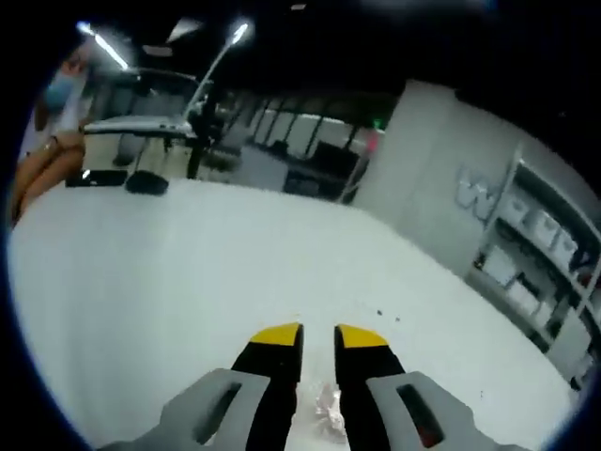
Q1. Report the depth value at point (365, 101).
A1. 3.06 metres

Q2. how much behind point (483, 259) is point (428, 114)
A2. 0.39 metres

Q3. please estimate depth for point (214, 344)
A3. 0.14 metres

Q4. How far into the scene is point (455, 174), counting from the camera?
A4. 1.90 metres

